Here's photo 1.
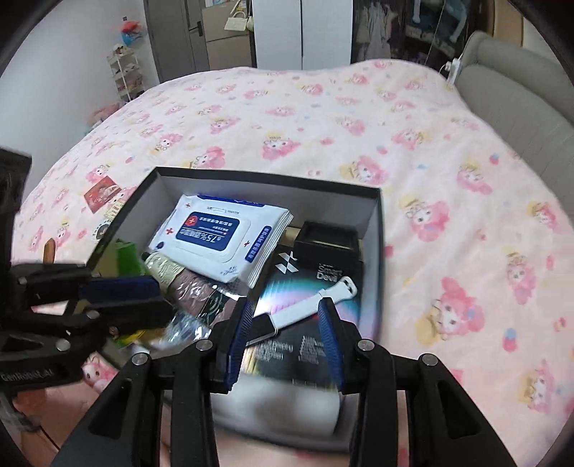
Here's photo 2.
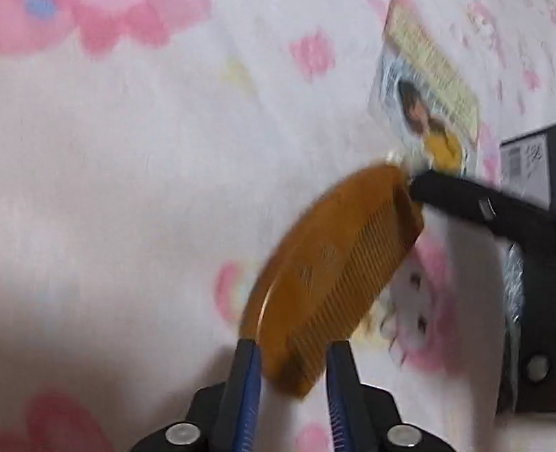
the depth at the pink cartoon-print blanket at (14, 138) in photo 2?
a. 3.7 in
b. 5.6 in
a. 3.7 in

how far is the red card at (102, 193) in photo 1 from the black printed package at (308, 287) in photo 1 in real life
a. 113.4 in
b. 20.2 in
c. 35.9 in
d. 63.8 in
b. 20.2 in

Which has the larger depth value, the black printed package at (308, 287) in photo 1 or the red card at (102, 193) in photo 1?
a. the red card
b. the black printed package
a. the red card

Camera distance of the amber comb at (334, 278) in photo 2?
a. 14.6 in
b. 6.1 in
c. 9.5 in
b. 6.1 in

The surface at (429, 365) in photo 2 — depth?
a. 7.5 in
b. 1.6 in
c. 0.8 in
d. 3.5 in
a. 7.5 in

